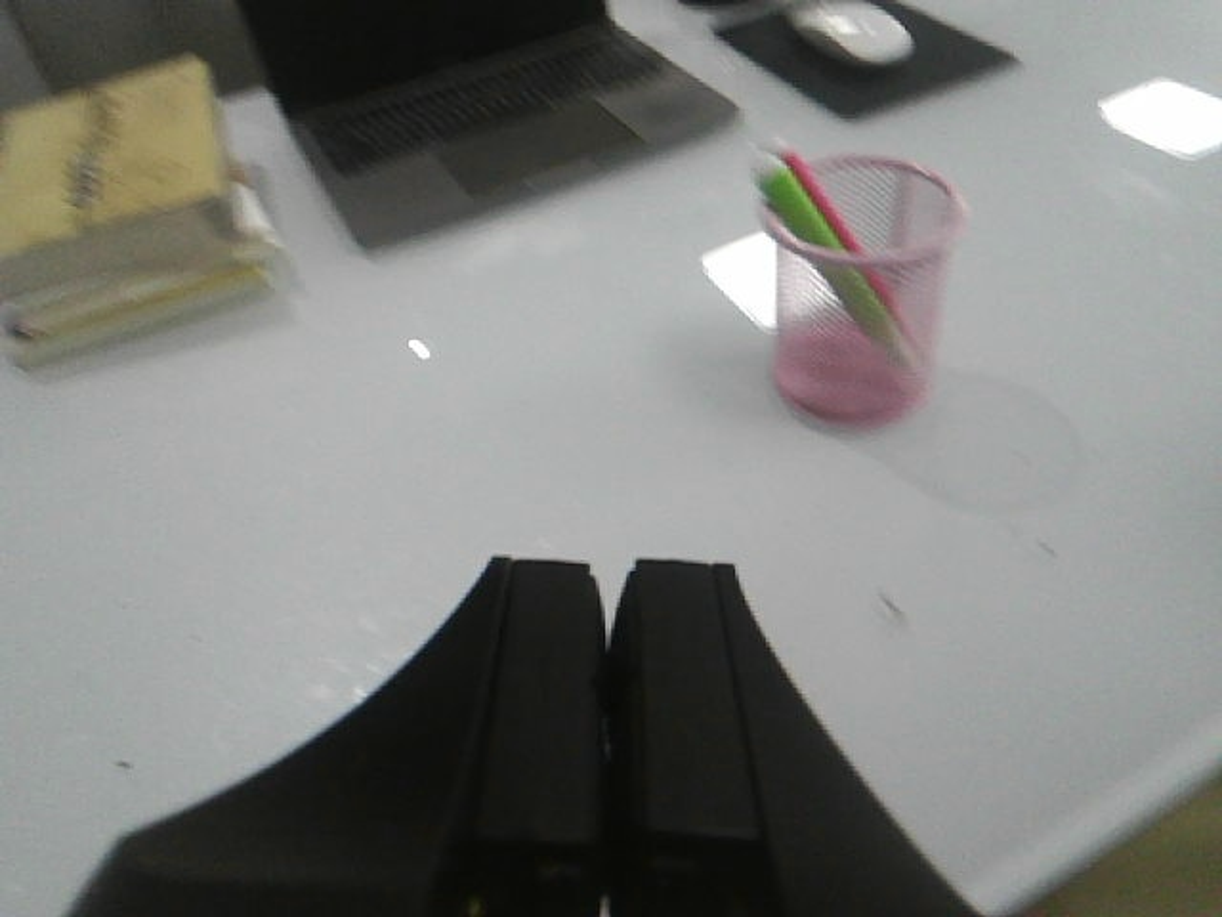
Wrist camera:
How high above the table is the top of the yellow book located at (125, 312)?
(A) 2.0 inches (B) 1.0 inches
B

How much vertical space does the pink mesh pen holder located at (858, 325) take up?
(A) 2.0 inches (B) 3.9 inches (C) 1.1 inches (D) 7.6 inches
B

